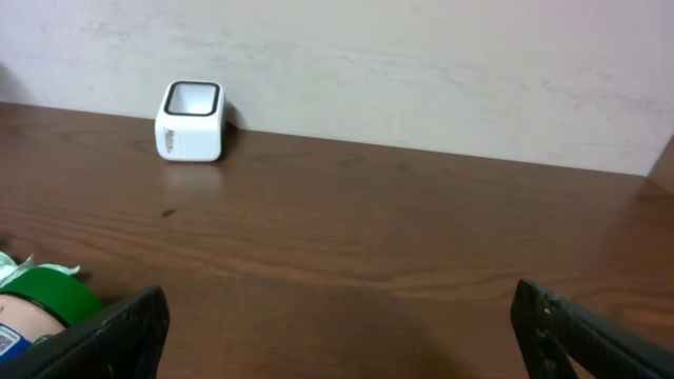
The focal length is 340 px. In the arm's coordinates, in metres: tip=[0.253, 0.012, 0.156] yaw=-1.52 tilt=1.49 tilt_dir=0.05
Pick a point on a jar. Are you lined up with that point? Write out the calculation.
Jar: pixel (47, 301)
Spot straight below the gripper: below the image
Error right in the image ≈ -0.167 m
Error up in the image ≈ 0.079 m
Image right, in the arm's axes = (cos(yaw), sin(yaw)) = (cos(-1.52), sin(-1.52)) = (0.051, -0.999)
Image up, in the arm's axes = (-sin(yaw), cos(yaw)) = (0.999, 0.051)
Move = error right * image right + error up * image up = -0.167 * (0.051, -0.999) + 0.079 * (0.999, 0.051) = (0.070, 0.171) m
New position = tip + move = (0.253, 0.012) + (0.070, 0.171) = (0.323, 0.183) m
Length of the move = sqrt(0.070^2 + 0.171^2) = 0.185 m
Lined up (within 0.02 m)? 0.185 >= 0.02, so no
